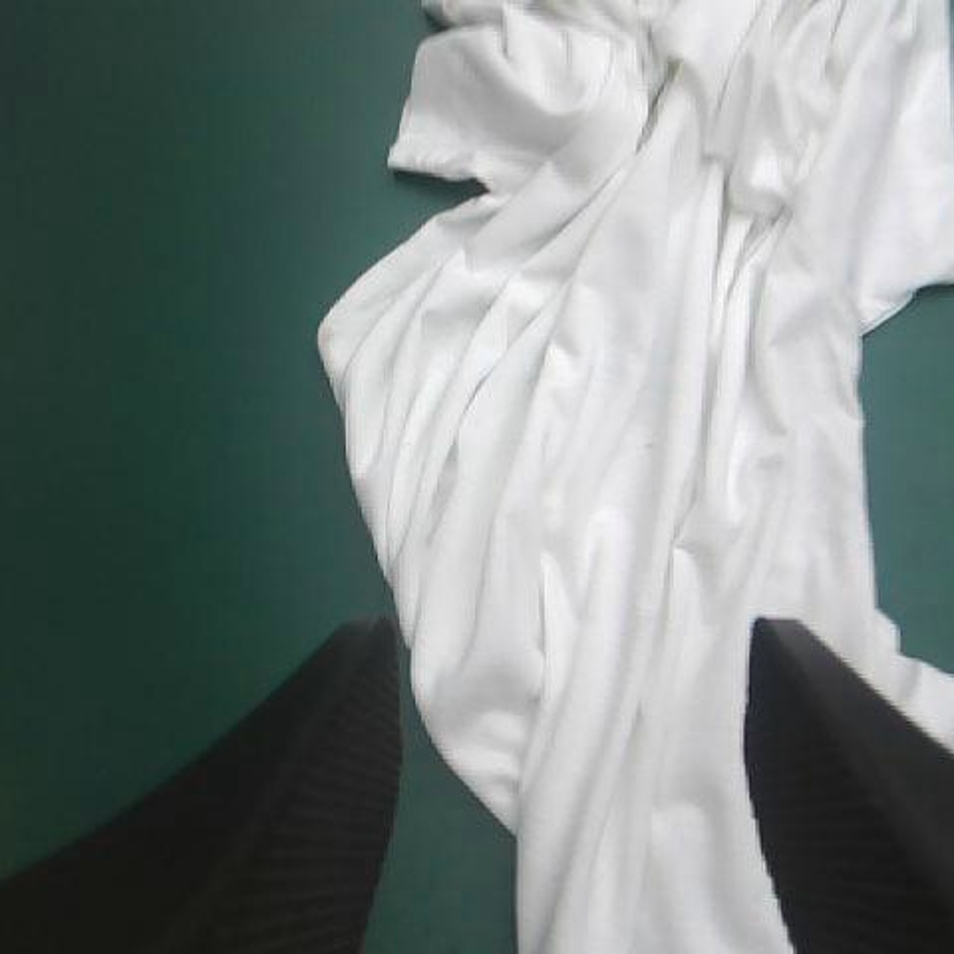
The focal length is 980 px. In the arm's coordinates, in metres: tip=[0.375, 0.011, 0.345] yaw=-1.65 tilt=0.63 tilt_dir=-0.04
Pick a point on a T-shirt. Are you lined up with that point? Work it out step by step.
T-shirt: at (656, 398)
Going straight down, the gripper lands at: (571, 696)
Offset right in the picture ≈ 0.033 m
Offset up in the picture ≈ 0.117 m
Picture right, in the arm's axes = (cos(yaw), sin(yaw)) = (cos(-1.65), sin(-1.65)) = (-0.079, -0.997)
Picture up, in the arm's axes = (-sin(yaw), cos(yaw)) = (0.997, -0.079)
Move = offset right * picture right + offset up * picture up = 0.033 * (-0.079, -0.997) + 0.117 * (0.997, -0.079) = (0.114, -0.042) m
New position = tip + move = (0.375, 0.011) + (0.114, -0.042) = (0.489, -0.031) m
Distance to move = sqrt(0.114^2 + (-0.042)^2) = 0.121 m
Lined up (within 0.02 m)? 0.121 >= 0.02, so no
